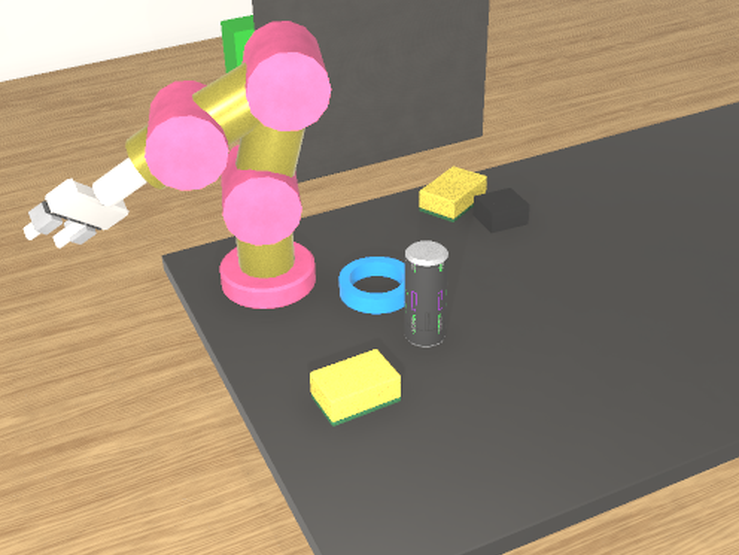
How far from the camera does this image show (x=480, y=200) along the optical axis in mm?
1424

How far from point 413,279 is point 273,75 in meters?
0.301

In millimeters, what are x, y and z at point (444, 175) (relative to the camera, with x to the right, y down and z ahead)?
(121, -166, 1487)

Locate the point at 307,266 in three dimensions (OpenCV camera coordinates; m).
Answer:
(-0.087, -0.016, 1.284)

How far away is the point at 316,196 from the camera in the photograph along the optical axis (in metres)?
2.927

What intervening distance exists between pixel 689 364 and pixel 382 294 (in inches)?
15.44

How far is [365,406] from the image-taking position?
108.1 centimetres

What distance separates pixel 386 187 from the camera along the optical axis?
116.73 inches

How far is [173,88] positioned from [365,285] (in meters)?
0.385

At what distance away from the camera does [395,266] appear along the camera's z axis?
130.0 cm

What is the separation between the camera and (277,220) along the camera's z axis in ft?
3.911

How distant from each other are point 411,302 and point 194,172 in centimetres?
31.8

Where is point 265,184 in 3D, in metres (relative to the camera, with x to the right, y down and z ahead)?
(-0.133, -0.119, 1.159)

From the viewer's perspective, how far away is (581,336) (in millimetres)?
1205

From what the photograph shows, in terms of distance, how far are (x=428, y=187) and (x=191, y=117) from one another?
48.4 centimetres

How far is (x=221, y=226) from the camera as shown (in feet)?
9.145

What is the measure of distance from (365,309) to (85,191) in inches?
15.92

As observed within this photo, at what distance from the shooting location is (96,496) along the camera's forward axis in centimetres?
190.4
